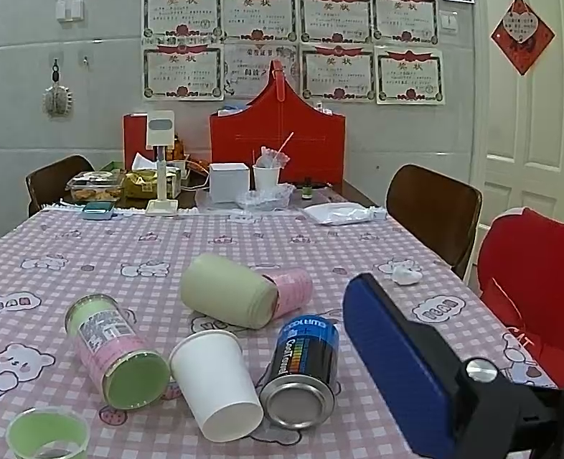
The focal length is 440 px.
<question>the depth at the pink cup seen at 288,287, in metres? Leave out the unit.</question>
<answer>0.557</answer>
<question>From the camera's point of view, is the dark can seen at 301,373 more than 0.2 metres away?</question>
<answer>Yes.</answer>
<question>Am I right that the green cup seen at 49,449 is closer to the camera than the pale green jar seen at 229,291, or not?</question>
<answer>Yes.</answer>
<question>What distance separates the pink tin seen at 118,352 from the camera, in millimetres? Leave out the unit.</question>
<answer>359</answer>
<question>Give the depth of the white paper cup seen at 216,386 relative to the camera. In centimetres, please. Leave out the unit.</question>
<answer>35.2</answer>
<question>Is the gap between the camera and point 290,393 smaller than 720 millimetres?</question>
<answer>Yes.</answer>
